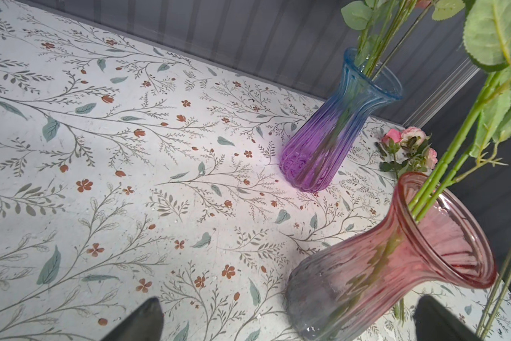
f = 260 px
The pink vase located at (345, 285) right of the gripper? Yes
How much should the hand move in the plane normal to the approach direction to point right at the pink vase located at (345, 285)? 2.3 inches right, 5.1 inches down
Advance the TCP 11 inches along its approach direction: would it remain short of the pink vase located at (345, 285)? No
